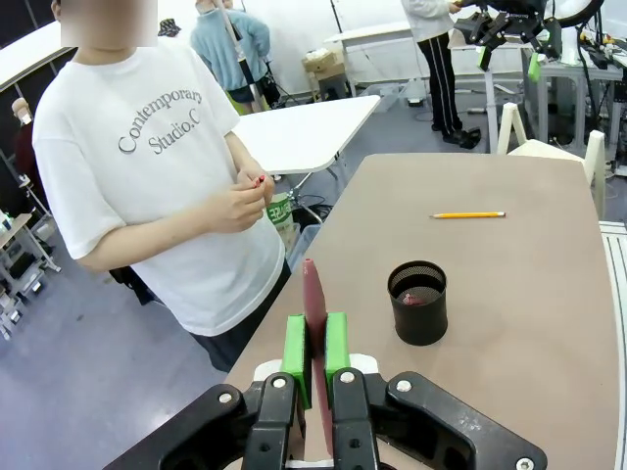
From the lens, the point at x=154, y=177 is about 53.7 cm away.
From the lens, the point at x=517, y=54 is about 310.1 cm away.
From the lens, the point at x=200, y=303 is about 70.1 cm away.
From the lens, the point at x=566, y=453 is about 30.7 cm away.
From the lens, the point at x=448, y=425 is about 8.2 cm away.
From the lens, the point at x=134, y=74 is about 49.2 cm away.
